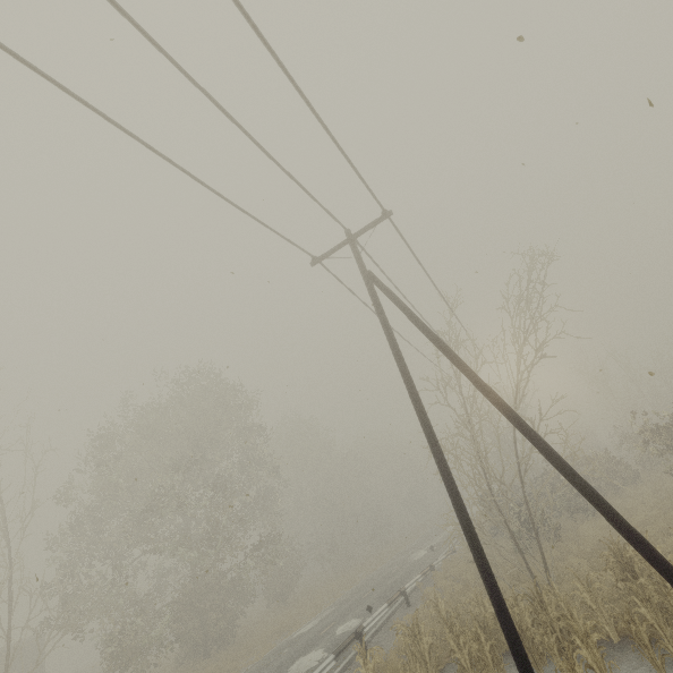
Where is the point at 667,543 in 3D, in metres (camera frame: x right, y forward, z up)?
(11.40, 12.30, -7.14)

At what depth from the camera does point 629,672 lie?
7843 mm

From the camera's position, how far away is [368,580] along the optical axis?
89.9 ft

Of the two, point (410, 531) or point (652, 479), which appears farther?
point (410, 531)

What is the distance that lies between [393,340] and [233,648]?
2512 cm

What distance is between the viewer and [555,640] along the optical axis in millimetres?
8806

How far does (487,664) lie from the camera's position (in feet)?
29.0

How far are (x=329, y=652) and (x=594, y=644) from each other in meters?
12.0

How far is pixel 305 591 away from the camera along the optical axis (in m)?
33.9

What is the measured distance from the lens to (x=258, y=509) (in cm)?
2830

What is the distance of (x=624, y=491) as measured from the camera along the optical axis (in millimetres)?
21923

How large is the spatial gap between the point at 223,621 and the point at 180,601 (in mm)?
3312

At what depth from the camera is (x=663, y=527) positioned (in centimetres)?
1394

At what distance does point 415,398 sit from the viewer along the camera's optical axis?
9007 millimetres

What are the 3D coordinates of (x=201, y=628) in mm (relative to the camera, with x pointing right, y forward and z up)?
(-8669, 23138, -18743)

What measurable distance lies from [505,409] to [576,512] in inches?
720

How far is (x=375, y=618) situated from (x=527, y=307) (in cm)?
1484

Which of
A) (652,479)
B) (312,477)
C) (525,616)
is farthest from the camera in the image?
(312,477)

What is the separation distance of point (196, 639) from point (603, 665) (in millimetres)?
24647

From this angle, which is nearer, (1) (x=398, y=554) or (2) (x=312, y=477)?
(1) (x=398, y=554)

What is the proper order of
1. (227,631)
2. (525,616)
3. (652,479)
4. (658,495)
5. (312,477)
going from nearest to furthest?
(525,616) → (658,495) → (652,479) → (227,631) → (312,477)

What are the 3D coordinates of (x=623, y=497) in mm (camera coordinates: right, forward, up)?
(17590, 21951, -9943)
